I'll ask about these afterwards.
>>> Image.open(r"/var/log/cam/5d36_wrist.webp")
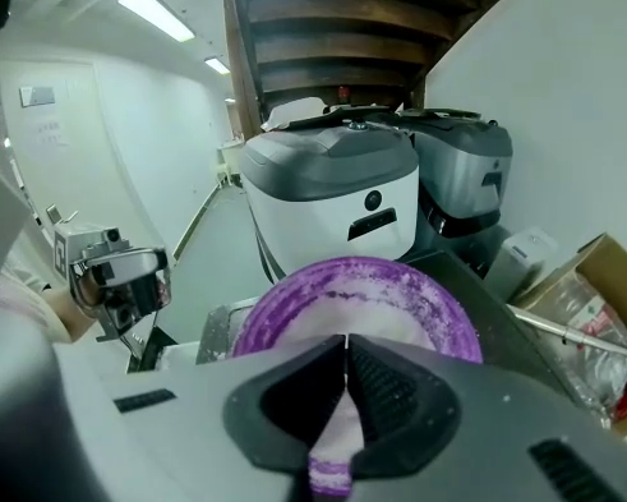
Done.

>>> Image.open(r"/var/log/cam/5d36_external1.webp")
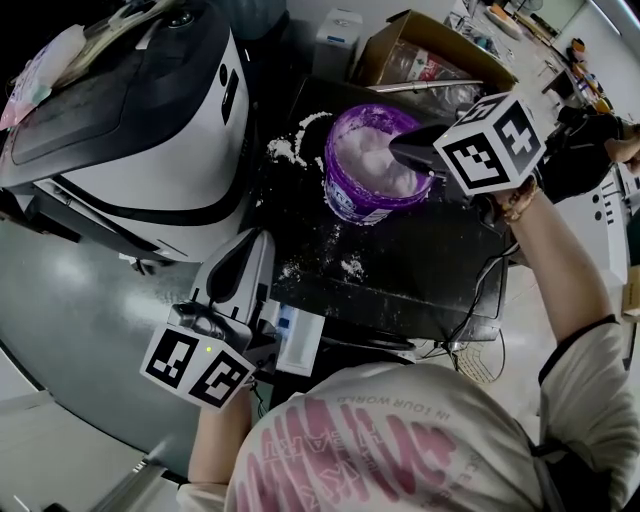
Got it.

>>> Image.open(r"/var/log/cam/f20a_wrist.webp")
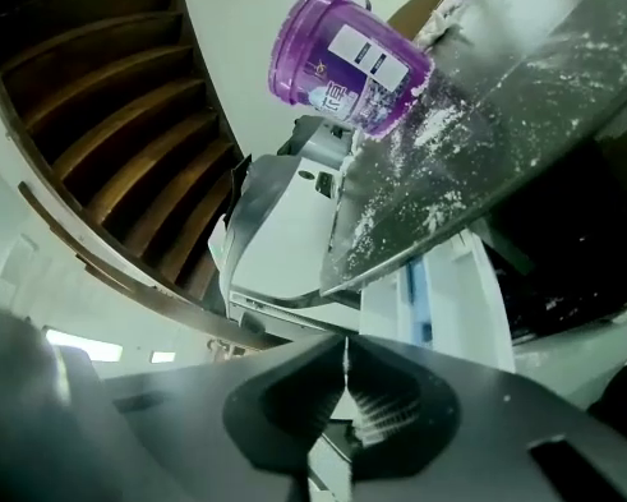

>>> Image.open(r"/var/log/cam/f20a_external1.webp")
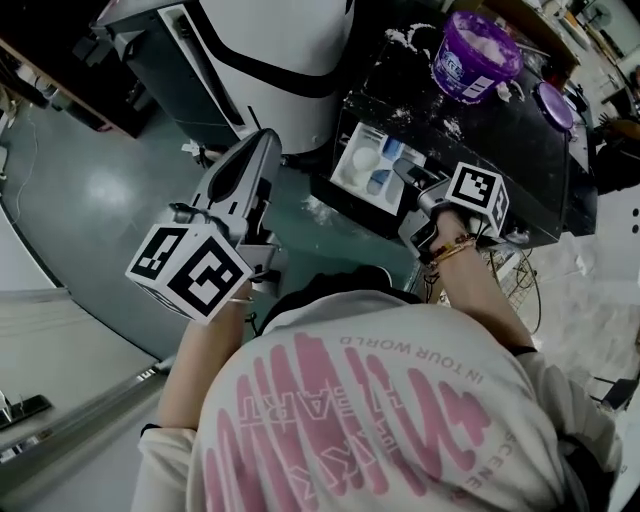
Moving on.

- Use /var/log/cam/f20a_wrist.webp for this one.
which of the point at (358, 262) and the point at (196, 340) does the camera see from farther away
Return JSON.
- {"estimate": "point at (196, 340)"}
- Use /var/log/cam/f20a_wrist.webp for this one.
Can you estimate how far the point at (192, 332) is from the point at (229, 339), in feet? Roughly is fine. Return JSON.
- {"estimate_ft": 11}
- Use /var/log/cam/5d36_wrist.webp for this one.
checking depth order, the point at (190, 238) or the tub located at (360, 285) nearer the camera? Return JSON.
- {"estimate": "tub located at (360, 285)"}
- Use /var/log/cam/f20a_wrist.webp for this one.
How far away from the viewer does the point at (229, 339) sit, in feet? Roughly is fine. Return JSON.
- {"estimate_ft": 4}
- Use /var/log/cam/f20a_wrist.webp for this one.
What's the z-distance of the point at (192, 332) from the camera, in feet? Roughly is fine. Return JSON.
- {"estimate_ft": 12}
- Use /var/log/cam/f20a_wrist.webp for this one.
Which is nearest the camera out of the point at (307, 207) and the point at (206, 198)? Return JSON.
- {"estimate": "point at (307, 207)"}
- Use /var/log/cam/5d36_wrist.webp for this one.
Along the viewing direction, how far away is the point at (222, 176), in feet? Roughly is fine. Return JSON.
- {"estimate_ft": 12}
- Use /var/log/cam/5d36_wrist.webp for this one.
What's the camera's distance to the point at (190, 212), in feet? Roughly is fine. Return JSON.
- {"estimate_ft": 9}
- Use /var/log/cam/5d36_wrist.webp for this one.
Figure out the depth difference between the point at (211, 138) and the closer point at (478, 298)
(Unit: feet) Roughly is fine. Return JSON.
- {"estimate_ft": 10}
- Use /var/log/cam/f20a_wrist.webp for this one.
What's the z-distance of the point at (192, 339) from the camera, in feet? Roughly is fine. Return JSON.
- {"estimate_ft": 12}
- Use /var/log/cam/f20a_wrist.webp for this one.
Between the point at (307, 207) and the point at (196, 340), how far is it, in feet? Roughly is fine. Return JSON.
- {"estimate_ft": 15}
